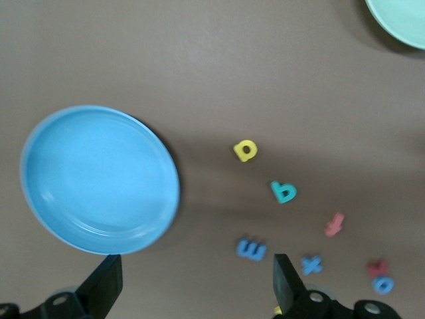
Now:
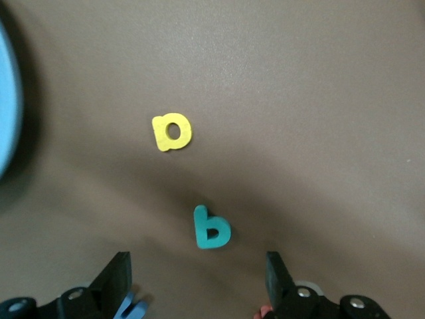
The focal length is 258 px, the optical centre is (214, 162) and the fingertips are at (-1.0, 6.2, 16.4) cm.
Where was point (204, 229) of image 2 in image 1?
[280, 192]
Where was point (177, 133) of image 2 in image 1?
[249, 150]
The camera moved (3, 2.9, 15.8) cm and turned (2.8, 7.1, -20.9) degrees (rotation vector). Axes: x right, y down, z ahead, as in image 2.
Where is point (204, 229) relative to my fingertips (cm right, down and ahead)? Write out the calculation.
Same point in image 1: (280, 192)
Lens distortion: small
Without the rotation = (280, 192) rotated by (-2.8, -7.1, 20.9) degrees = (231, 220)
Disparity in x = 231 - 204 = 27 px
Pixels from centre = 231 - 214 = 17 px
Depth = (focal length × move right - pixels from centre × move ahead) / disparity = (258 × 3 - 17 × 15.8) / 27 = (774 - 268.6) / 27 = 505.4 / 27 = 18.7 cm
Right of the camera = (x - centre x) × depth / focal length = (204 - 214) × 18.7 / 258 = -0.7 cm
Down from the camera = (y - centre y) × depth / focal length = (229 - 162) × 18.7 / 258 = 4.9 cm
From the fingertips = (right, down, depth) - fingertips = (-0.7, 4.9, 18.7) - (-1.0, 6.2, 16.4) = (0.3, -1.3, 2.3) cm
Between the fingers? no
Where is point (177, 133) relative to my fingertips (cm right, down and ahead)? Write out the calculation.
Same point in image 1: (249, 150)
Lens distortion: small
Without the rotation = (249, 150) rotated by (-2.8, -7.1, 20.9) degrees = (217, 170)
Disparity in x = 217 - 177 = 40 px
Pixels from centre = 217 - 214 = 3 px
Depth = (focal length × move right - pixels from centre × move ahead) / disparity = (258 × 3 - 3 × 15.8) / 40 = (774 - 47.4) / 40 = 726.6 / 40 = 18.2 cm
Right of the camera = (x - centre x) × depth / focal length = (177 - 214) × 18.2 / 258 = -2.6 cm
Down from the camera = (y - centre y) × depth / focal length = (133 - 162) × 18.2 / 258 = -2.0 cm
From the fingertips = (right, down, depth) - fingertips = (-2.6, -2.0, 18.2) - (-1.0, 6.2, 16.4) = (-1.6, -8.2, 1.8) cm
Between the fingers? no
